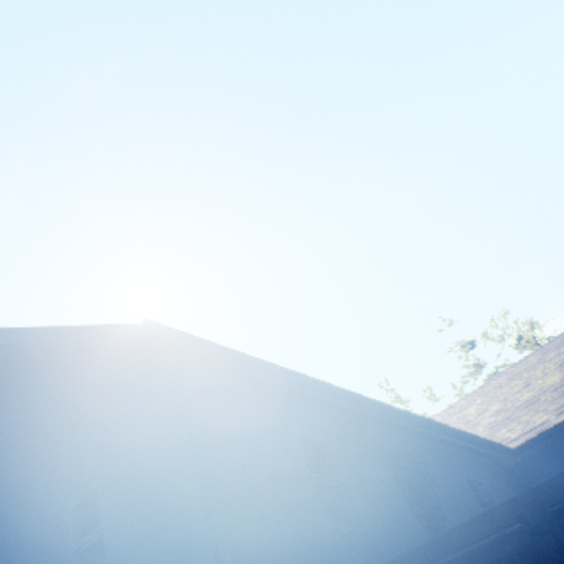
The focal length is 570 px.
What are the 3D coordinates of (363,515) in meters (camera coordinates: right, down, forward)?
(1.21, 3.53, 8.29)

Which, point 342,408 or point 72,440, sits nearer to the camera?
point 72,440

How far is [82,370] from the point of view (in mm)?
9540

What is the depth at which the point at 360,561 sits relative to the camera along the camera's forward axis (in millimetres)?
7478

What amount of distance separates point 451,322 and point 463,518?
20548mm

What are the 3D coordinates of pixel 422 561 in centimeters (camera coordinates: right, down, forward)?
(114, 231, 453)

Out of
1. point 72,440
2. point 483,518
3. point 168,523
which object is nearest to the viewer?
point 483,518

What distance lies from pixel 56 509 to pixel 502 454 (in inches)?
393

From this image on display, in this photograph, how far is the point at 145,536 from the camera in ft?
22.0

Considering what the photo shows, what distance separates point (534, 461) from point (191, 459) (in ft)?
33.2

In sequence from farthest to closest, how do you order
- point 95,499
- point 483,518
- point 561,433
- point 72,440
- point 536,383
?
point 536,383 > point 561,433 > point 95,499 > point 72,440 > point 483,518

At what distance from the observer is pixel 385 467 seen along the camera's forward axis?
9.74 m

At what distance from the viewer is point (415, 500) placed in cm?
963

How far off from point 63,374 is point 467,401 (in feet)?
48.4

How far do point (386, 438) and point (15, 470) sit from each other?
724 centimetres

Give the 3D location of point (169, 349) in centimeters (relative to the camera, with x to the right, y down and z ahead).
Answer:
(-153, 95, 749)

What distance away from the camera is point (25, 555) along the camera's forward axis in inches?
348

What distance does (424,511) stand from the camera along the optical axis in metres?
9.58

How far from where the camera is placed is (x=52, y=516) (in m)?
8.61

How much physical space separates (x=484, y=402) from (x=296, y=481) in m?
12.6

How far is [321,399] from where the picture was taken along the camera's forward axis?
946cm

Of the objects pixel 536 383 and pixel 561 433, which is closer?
pixel 561 433

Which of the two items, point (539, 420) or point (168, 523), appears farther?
point (539, 420)
